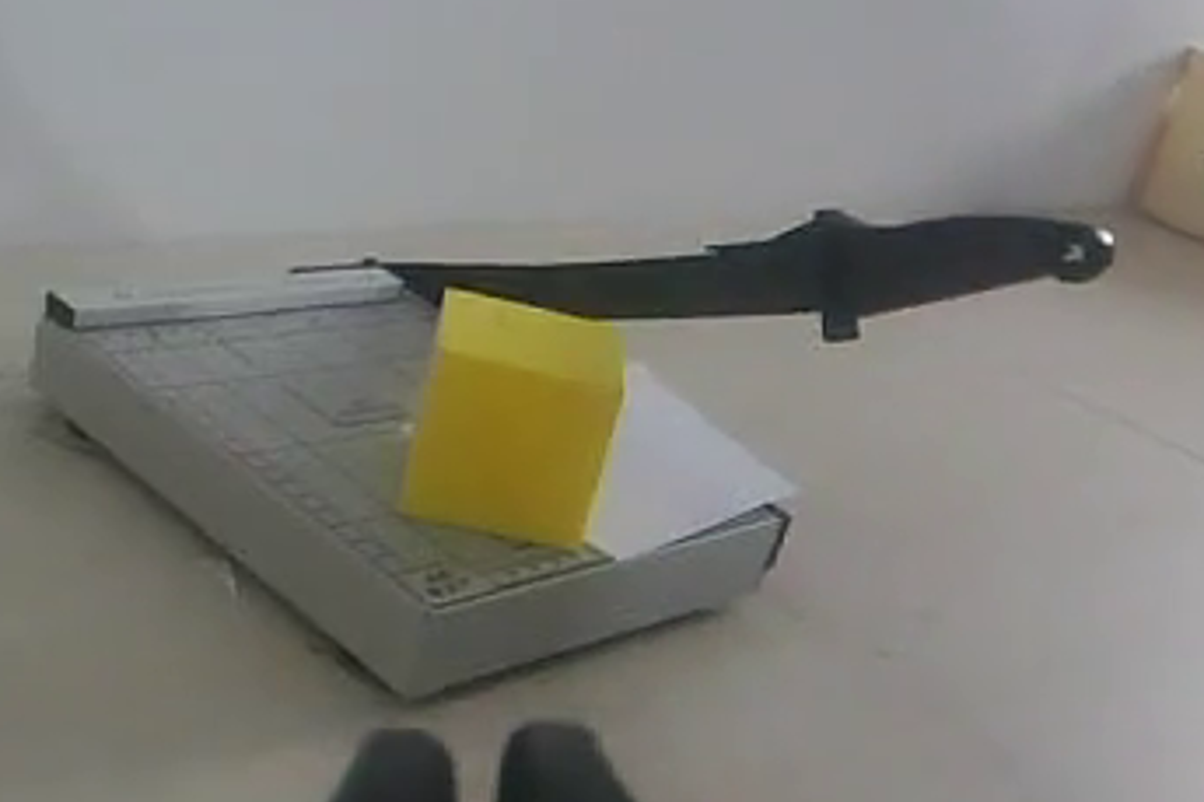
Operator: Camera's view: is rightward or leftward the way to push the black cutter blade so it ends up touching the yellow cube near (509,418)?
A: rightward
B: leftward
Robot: B
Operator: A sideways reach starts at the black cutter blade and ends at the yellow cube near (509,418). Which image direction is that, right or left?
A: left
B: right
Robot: A
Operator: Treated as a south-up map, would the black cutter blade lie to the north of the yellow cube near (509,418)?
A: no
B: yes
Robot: A
